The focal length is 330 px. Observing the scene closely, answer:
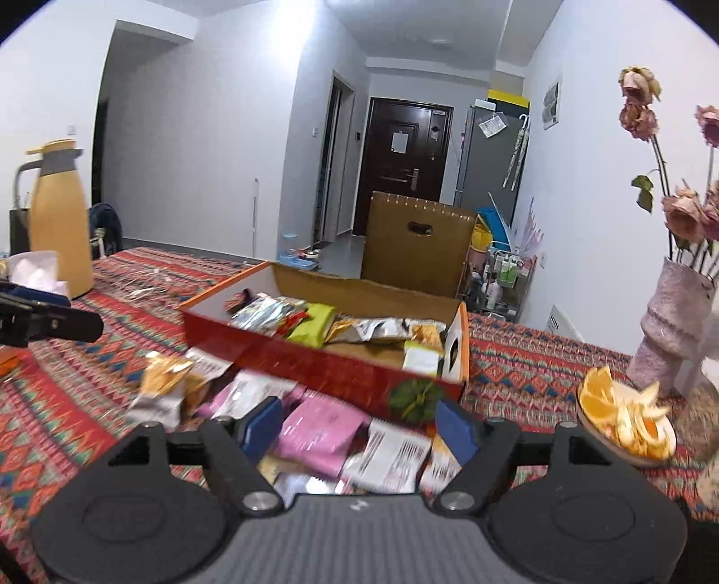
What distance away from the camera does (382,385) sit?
1.030 ft

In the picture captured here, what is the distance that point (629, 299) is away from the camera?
2.407 ft

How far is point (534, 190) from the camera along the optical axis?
6.604 ft

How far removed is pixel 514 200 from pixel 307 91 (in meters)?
2.096

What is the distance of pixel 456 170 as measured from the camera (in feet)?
13.502

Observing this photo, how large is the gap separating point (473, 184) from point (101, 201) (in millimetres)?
4447

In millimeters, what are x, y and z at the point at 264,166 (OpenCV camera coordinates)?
(-831, -1356, 2565)

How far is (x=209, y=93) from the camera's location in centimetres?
236.3

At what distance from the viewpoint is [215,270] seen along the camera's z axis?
68.0 centimetres

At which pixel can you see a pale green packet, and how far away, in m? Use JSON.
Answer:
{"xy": [419, 359], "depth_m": 0.415}

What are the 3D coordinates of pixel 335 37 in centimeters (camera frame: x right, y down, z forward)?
(-27.0, -296.4, 248.9)

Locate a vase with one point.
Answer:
[669,324]

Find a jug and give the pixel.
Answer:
(61, 220)

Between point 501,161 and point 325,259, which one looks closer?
point 501,161

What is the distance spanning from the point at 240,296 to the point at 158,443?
41.9 cm

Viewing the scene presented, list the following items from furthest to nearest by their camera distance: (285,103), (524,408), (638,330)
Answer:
(285,103)
(638,330)
(524,408)

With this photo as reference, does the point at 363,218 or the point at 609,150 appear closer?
the point at 609,150

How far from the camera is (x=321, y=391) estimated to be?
1.110 feet

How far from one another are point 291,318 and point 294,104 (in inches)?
105.59

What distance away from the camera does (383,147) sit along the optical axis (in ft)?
13.886
